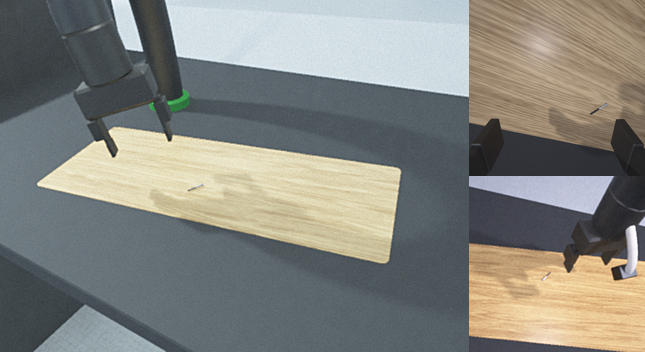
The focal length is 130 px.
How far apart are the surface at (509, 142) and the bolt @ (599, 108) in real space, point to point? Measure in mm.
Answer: approximately 132 mm
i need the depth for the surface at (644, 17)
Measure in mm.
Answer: approximately 140 mm
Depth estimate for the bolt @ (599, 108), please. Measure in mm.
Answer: approximately 175 mm
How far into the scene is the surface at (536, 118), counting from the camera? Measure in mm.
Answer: approximately 164 mm
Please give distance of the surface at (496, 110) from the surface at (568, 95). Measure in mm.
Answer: approximately 88 mm
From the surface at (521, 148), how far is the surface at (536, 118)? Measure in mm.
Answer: approximately 55 mm
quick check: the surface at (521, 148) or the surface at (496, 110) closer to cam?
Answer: the surface at (496, 110)
